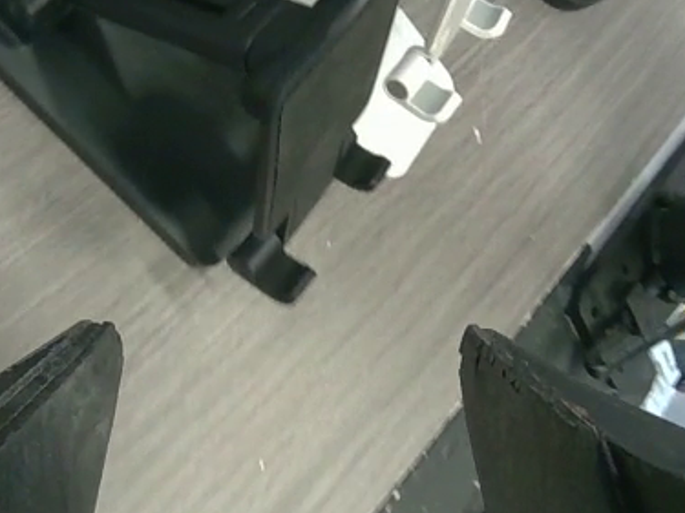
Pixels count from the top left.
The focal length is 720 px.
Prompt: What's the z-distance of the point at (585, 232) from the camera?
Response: around 41.7 cm

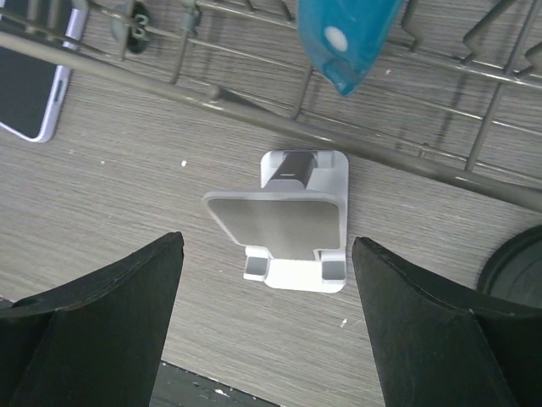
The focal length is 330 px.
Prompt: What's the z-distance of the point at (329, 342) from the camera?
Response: around 27.3 cm

